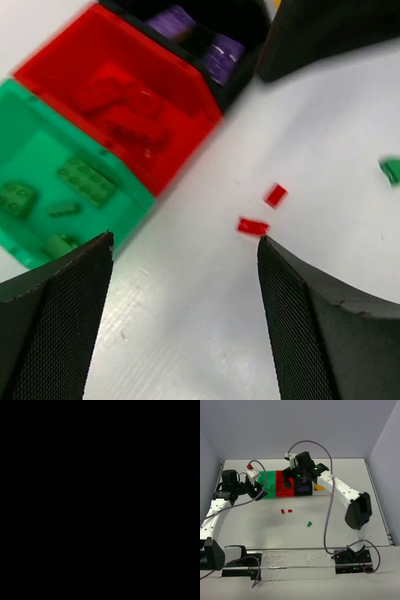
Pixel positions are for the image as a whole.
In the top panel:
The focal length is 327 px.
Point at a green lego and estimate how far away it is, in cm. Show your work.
Position in the image: (392, 170)
Edge pixels: (388, 156), (397, 185)
Size in pixels = sqrt((397 - 388)^2 + (185 - 156)^2) = 30 px
True size: about 3.7 cm
Depth = focal length * true size / size in pixels = 327 * 3.7 / 30 = 40.3 cm
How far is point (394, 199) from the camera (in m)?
0.388
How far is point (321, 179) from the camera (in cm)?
38.9
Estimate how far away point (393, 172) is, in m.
0.384
